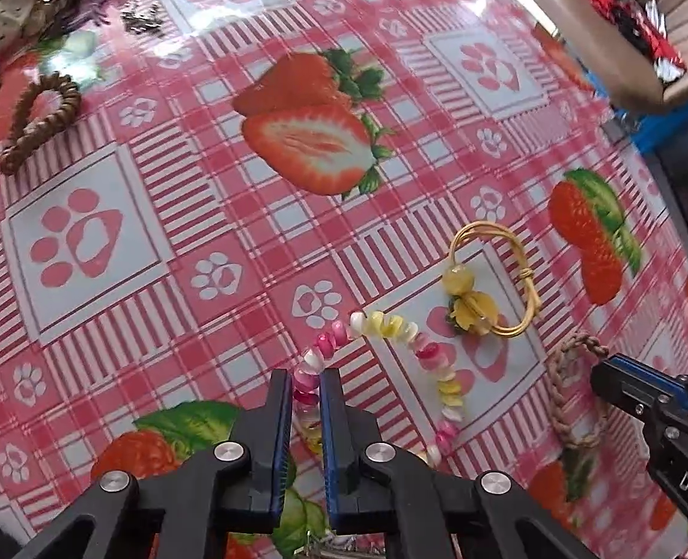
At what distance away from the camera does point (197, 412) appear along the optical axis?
126 mm

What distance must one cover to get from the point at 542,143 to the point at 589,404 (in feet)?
0.502

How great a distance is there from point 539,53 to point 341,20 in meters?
0.164

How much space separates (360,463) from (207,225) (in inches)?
4.31

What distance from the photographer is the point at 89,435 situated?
0.113 meters

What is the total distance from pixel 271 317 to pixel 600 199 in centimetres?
21.6

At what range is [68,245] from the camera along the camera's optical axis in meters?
0.127

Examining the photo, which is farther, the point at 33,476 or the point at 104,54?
the point at 104,54

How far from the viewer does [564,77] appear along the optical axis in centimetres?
22.5

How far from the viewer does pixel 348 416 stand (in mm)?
93

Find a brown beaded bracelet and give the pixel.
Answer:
(38,121)

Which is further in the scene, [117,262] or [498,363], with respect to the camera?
[498,363]

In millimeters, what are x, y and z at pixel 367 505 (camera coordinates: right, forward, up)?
(6, 64, -45)

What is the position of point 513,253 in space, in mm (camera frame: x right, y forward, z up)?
(84, 170, 13)

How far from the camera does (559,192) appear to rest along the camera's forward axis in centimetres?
18.8

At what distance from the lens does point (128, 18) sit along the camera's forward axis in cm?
15.7

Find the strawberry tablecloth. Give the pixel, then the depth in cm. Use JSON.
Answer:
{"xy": [182, 163], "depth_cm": 14.5}

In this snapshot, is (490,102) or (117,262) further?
(490,102)

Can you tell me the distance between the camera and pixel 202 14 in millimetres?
167
